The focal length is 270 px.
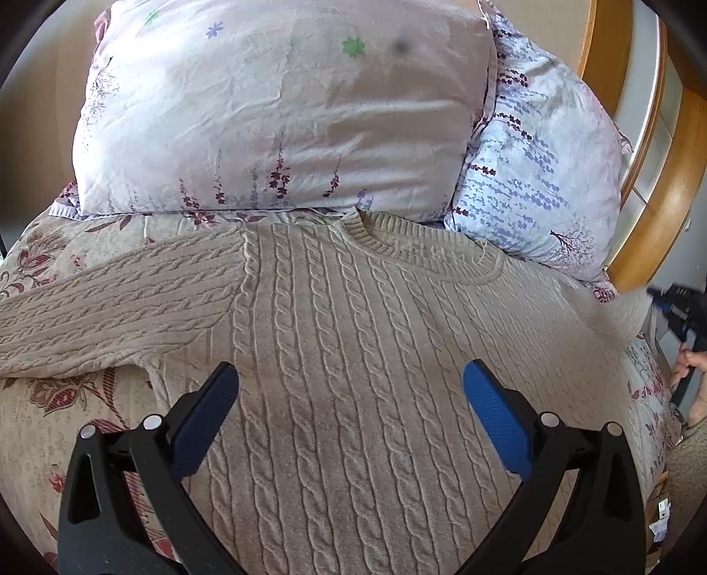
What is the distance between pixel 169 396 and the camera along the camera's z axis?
0.118 metres

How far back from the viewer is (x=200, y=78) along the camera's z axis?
164 mm

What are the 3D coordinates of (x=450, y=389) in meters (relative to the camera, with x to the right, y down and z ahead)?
(0.072, 0.073, 0.180)

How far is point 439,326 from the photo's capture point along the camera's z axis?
8.84 inches

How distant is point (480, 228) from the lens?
0.331 meters

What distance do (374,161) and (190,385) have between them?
26.2 cm

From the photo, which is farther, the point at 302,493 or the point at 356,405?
the point at 356,405

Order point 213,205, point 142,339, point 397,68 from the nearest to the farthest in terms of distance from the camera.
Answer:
point 142,339 < point 397,68 < point 213,205

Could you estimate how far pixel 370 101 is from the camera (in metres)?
0.222

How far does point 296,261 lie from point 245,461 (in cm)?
17.2

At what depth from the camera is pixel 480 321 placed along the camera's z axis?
9.50 inches

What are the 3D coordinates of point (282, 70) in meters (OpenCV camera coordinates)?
(-0.062, -0.196, 0.179)

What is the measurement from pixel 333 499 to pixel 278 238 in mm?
224

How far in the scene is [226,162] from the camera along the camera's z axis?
22.3 cm

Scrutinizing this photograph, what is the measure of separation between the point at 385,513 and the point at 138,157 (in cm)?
36.4

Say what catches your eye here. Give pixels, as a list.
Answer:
- beige cable-knit sweater (354, 332)
- flowered bedspread (58, 425)

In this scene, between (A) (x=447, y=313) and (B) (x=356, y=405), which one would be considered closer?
(B) (x=356, y=405)

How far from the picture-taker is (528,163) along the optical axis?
288 millimetres
